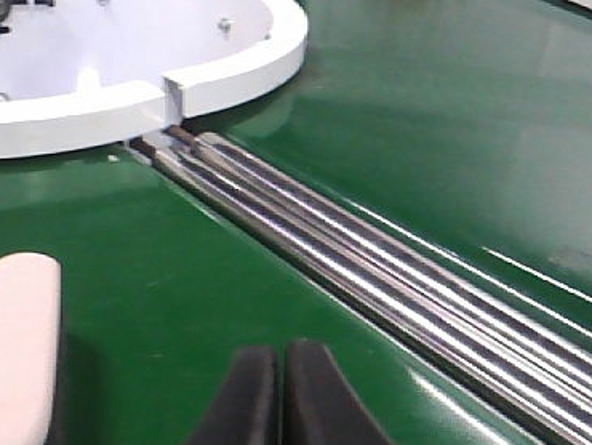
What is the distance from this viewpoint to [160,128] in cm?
69.4

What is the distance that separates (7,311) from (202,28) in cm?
75.8

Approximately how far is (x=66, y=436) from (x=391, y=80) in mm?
589

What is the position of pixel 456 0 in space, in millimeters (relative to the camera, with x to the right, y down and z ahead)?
(243, -335, 1196)

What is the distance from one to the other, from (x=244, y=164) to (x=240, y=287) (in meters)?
0.187

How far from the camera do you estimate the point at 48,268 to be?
0.413 m

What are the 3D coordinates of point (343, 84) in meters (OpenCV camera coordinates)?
(0.052, -0.151, 0.855)

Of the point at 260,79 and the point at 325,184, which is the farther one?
the point at 260,79

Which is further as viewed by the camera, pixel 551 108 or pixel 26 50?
pixel 26 50

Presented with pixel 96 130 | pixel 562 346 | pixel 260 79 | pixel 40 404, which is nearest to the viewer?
pixel 40 404

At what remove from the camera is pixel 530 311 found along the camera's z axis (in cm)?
51.7

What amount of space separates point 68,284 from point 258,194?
181 mm

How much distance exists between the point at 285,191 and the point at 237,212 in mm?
55

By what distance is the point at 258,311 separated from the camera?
1.610ft

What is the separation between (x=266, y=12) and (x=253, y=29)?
0.037m

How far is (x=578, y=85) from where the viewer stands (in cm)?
90.6

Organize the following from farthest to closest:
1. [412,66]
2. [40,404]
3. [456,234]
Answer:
[412,66], [456,234], [40,404]

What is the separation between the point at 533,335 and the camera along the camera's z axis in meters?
0.494

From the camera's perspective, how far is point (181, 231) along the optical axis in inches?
22.20

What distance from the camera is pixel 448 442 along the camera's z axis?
16.13 inches

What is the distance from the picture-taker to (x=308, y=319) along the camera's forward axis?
0.489 m

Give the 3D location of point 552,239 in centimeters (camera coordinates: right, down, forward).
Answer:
(19.3, 1.2, 60.3)
